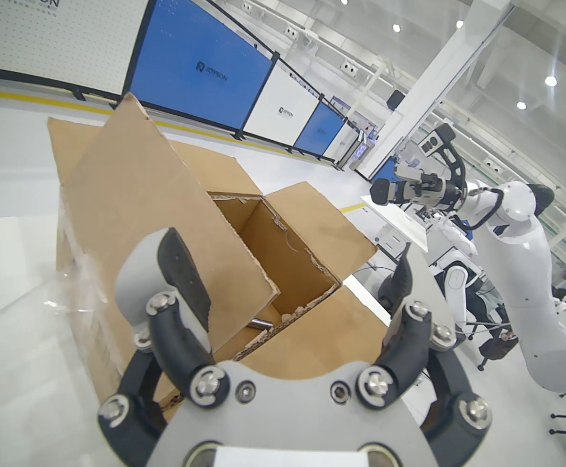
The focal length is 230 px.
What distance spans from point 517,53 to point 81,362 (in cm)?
668.7

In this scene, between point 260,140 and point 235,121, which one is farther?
point 260,140

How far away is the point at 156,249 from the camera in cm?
8.8

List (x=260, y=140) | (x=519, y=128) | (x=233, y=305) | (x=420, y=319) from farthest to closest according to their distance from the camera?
(x=519, y=128)
(x=260, y=140)
(x=233, y=305)
(x=420, y=319)

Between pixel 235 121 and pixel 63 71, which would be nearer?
pixel 63 71

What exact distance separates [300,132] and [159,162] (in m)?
3.972

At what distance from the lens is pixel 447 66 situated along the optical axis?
13.238 feet

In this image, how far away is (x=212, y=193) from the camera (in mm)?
363

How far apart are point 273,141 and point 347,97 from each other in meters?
3.585

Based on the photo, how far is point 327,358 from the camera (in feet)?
0.769

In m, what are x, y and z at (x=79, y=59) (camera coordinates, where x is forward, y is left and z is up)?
(1.517, 1.453, 1.233)

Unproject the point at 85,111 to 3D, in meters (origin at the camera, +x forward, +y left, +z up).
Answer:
(1.624, 1.461, 0.901)

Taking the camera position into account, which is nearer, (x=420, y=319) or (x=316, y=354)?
(x=420, y=319)

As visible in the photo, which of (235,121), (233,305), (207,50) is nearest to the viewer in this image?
(233,305)

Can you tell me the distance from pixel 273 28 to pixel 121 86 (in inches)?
204.26

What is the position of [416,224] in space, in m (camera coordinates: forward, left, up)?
(2.014, -1.231, 0.083)

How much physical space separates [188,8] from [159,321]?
2527 millimetres

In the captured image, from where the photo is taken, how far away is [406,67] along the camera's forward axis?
16.642 feet

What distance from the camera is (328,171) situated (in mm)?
4733

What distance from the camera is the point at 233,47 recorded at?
2.131 meters

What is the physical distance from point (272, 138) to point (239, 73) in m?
1.150

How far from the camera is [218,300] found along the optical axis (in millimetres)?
137

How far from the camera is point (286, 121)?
336.5cm
